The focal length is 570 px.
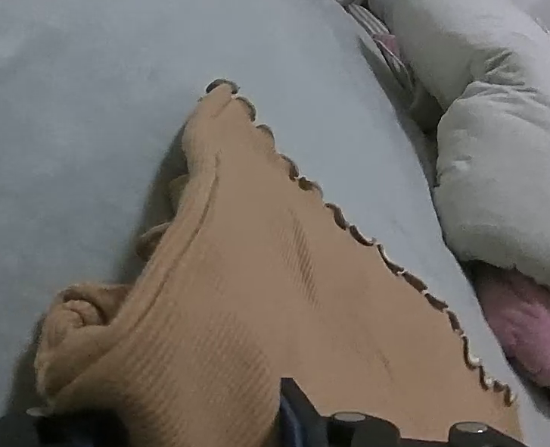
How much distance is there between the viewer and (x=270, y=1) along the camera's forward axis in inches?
27.24

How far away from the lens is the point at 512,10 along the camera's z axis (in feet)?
2.944

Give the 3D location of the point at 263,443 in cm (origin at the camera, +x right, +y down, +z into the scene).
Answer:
(-0.2, 5.5, 13.5)

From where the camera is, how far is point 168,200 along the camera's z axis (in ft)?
0.787

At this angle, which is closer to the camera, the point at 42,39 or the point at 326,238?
the point at 42,39

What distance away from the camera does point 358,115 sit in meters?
0.670

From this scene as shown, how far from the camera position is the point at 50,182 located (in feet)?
0.614

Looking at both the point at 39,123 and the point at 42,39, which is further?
the point at 42,39

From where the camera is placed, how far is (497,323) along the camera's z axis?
59.3 centimetres

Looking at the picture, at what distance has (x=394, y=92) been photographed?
110.5cm

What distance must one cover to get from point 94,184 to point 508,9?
918 mm

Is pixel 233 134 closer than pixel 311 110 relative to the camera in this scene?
Yes

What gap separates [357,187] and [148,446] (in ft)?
1.246

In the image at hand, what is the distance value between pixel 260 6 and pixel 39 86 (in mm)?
468

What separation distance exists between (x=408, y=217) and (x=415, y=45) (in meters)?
0.551

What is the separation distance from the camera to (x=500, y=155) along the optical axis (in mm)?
657

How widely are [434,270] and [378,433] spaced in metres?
0.452

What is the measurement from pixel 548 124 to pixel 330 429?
66.8 centimetres

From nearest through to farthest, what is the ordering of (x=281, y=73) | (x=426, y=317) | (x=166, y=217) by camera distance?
(x=166, y=217) < (x=426, y=317) < (x=281, y=73)

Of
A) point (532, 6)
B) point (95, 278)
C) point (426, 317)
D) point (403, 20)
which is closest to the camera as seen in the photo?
point (95, 278)

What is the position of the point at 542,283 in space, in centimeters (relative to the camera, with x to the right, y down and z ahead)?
(30.4, 6.3, 58.4)

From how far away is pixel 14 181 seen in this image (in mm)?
174

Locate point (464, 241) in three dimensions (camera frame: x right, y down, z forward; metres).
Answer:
(0.224, 0.019, 0.636)
